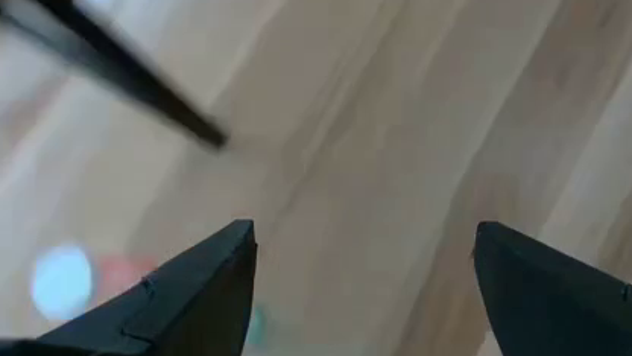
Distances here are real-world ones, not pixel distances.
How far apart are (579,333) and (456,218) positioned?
0.541 feet

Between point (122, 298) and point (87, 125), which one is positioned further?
point (87, 125)

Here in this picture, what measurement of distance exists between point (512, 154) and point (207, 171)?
0.154m

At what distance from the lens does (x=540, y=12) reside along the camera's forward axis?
0.251m

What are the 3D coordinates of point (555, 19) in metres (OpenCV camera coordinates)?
(0.125, -0.083, 0.248)

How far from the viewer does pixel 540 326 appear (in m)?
0.081

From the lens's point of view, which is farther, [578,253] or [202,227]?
[202,227]

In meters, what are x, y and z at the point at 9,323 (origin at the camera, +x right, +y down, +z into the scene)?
(-0.156, 0.074, 0.256)

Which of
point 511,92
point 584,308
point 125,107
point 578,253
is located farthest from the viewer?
point 125,107

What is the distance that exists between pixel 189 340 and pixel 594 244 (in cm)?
21.2

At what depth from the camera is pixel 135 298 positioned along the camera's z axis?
2.75 inches

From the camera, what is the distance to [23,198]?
272mm

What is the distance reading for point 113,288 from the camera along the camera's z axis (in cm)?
25.2

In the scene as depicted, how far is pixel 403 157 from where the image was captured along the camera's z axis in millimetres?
244

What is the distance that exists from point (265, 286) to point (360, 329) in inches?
1.96

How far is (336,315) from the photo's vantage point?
232mm

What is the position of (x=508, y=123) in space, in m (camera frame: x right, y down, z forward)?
(0.095, -0.027, 0.240)

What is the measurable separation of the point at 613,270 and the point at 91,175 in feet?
0.864

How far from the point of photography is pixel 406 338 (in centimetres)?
22.5

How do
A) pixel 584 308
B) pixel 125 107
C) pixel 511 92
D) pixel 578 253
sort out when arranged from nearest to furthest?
pixel 584 308, pixel 578 253, pixel 511 92, pixel 125 107

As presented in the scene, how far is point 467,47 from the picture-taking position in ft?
0.828

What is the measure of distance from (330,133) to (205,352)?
7.41 inches

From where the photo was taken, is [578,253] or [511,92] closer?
[578,253]
